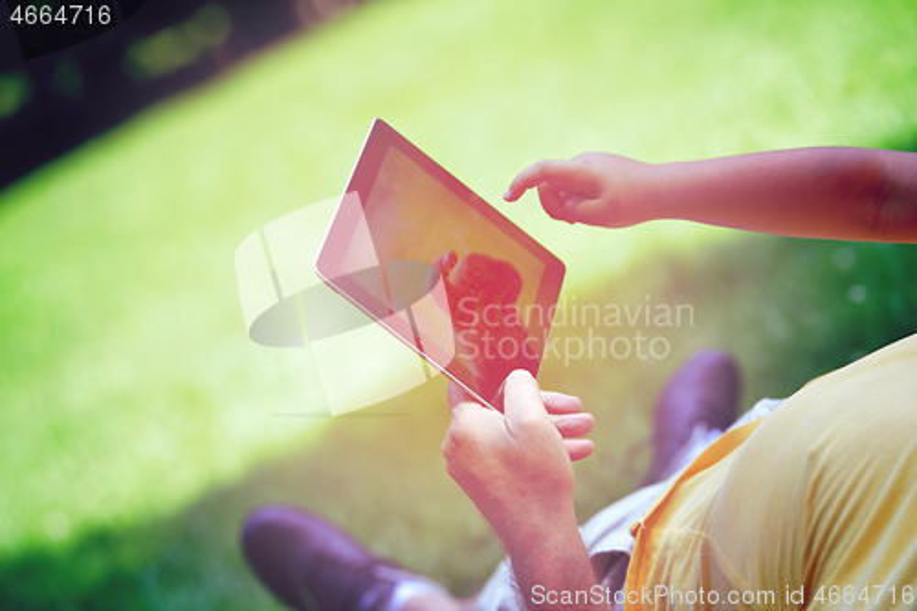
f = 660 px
I need to know which of the brown shoe at (694,406) and the red tablet is farther from the camera.
The brown shoe.
If you stretched a string from the red tablet at (441,266) straight to the brown shoe at (694,406), how long would it be?
39.4 cm.
Distance, the surface at (358,254) to the surface at (246,457)?
42.3 cm.
Camera distance of the surface at (358,254)?
52.6 cm.
Which would the camera see as farther away: the surface at (246,457) or the surface at (851,57)?
The surface at (851,57).
The surface at (705,411): less than 100 cm from camera? Return a boolean.
True
Tell me how far it is between the surface at (851,57) and the surface at (705,411).
67.4 cm.
